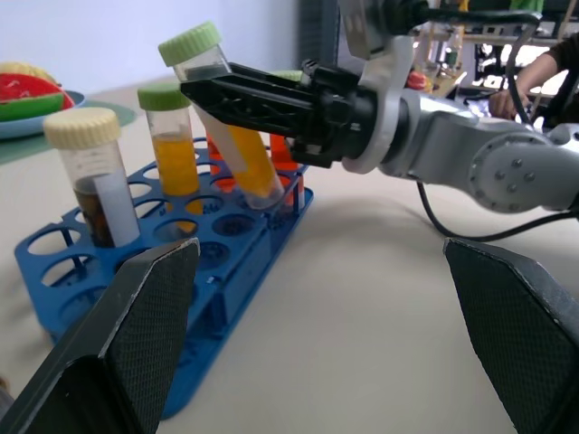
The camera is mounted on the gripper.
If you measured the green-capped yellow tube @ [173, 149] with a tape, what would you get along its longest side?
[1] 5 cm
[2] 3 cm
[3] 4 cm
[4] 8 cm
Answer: 4
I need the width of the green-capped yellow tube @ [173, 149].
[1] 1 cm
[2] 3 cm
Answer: 2
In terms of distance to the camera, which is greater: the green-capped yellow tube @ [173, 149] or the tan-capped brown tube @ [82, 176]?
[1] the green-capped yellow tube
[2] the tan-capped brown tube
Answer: 1
